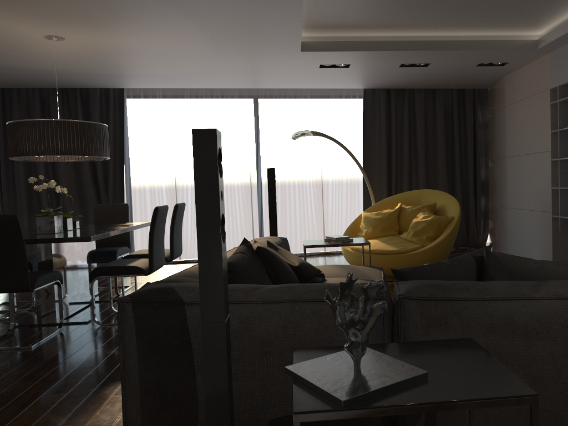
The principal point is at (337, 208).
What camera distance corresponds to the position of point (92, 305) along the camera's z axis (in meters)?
4.00

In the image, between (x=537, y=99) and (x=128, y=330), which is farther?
(x=537, y=99)

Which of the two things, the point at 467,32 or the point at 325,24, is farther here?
the point at 467,32

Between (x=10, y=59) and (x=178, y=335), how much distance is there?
4673mm

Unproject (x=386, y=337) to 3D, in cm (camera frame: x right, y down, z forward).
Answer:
(18, 48, 183)

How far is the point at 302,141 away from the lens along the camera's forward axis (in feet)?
24.8

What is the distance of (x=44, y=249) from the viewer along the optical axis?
13.3ft

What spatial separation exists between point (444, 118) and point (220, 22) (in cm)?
432

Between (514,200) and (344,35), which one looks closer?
(344,35)

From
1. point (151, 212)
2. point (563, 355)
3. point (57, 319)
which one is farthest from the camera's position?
point (151, 212)

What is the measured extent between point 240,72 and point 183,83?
100 centimetres

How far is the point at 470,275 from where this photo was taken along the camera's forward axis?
6.96ft

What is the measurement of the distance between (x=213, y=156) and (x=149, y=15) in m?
3.06

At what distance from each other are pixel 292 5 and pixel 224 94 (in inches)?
147

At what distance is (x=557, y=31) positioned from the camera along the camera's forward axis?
16.2 feet

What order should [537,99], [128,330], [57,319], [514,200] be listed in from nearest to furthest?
[128,330]
[57,319]
[537,99]
[514,200]

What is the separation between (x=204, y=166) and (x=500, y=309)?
3.74 feet

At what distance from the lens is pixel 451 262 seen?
2.13 metres

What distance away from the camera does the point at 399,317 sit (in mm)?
1795

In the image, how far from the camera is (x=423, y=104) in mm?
7458

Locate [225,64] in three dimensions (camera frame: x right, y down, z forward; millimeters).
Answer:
(-1271, -1629, 5537)

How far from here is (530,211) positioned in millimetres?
6077

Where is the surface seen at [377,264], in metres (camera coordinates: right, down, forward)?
(0.44, 0.62, 5.35)
